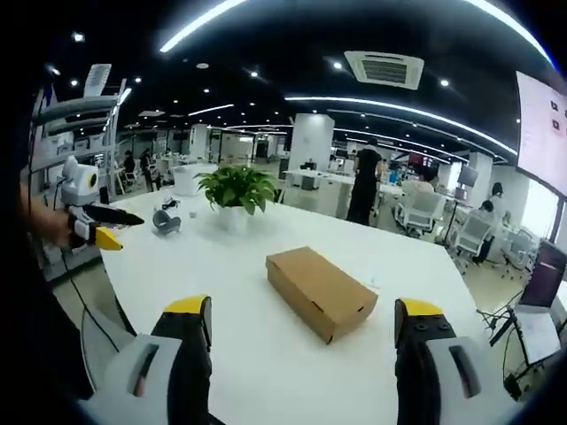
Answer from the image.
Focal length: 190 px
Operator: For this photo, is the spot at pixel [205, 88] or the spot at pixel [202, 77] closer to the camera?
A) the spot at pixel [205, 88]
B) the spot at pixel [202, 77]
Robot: B) the spot at pixel [202, 77]
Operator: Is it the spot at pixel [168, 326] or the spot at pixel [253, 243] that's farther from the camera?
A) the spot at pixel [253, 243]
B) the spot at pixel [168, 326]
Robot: A) the spot at pixel [253, 243]
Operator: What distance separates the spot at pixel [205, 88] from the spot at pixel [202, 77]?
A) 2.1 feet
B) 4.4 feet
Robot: A) 2.1 feet
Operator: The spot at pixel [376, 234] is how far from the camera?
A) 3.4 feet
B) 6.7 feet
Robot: A) 3.4 feet
